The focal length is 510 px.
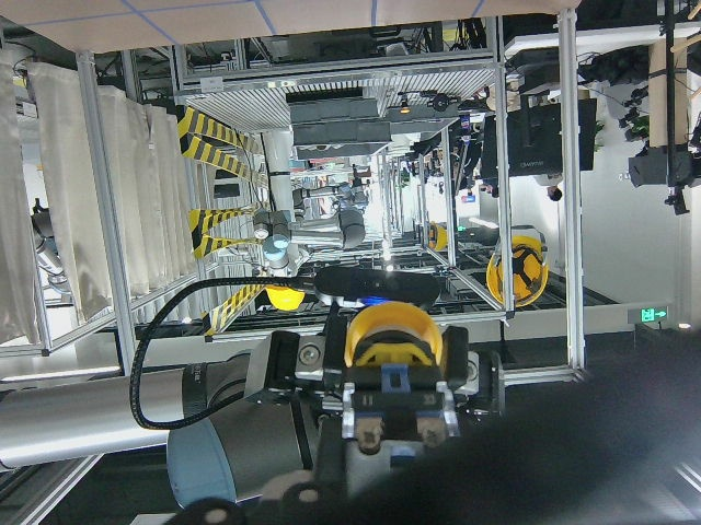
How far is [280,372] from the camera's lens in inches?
9.45

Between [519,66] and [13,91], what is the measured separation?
1965mm

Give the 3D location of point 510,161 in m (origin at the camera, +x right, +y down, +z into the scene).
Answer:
(0.741, -0.487, 2.391)

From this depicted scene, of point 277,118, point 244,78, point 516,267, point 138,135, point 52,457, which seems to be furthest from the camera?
point 138,135

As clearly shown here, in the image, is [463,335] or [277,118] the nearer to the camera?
[463,335]

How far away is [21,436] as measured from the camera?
49.4 centimetres

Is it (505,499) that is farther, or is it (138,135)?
(138,135)

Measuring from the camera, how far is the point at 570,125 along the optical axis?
1.248m

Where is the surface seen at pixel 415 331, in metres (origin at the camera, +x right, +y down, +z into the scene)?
(0.024, 0.026, 0.193)

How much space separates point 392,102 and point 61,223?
5.268 ft

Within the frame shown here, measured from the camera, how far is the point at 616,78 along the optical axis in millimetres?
2153

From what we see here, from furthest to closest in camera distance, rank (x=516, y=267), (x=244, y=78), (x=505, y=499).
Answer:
1. (x=516, y=267)
2. (x=244, y=78)
3. (x=505, y=499)

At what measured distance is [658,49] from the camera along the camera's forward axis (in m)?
1.952

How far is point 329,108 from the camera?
2051 millimetres

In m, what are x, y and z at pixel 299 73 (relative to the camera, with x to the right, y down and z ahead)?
(-0.197, -0.697, 1.853)

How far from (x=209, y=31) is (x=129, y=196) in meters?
1.913

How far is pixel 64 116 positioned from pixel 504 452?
2.603 metres

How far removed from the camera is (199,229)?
192.0cm

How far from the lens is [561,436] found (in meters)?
0.137

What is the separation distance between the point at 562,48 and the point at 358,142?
99.0 centimetres

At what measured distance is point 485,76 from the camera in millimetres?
2046

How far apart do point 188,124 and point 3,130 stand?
739mm

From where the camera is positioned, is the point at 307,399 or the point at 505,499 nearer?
the point at 505,499
